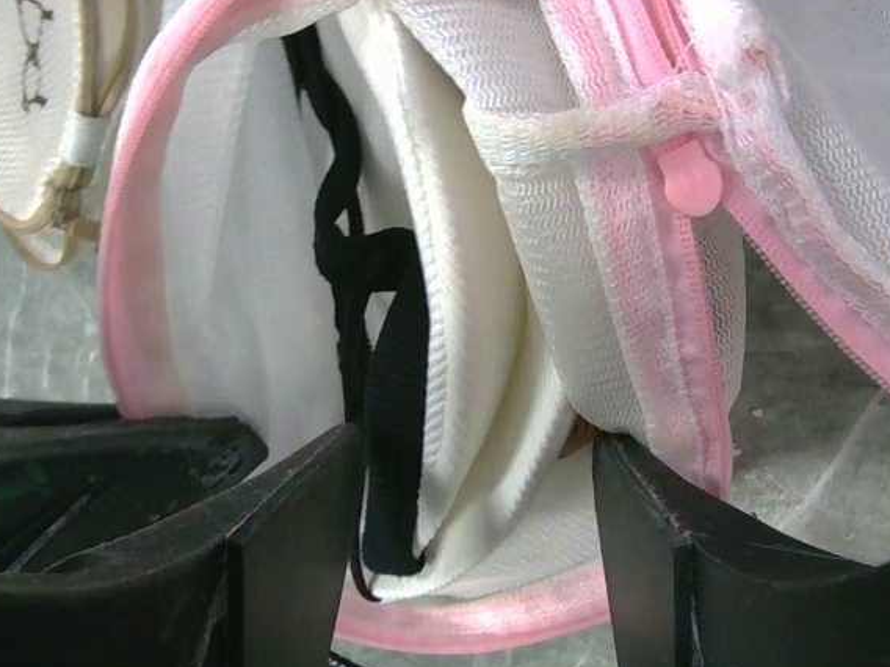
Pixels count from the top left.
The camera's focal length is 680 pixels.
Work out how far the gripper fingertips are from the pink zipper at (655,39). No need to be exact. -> The pink zipper at (655,39) is 86 millimeters away.
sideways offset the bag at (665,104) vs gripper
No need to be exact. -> Something like 30 millimeters right.
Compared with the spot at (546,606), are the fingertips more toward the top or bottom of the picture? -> The fingertips are closer to the top edge than the spot at (546,606).
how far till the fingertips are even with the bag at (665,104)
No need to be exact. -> Close to 13 millimeters.
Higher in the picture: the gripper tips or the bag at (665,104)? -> In the picture, the bag at (665,104) appears higher than the gripper tips.
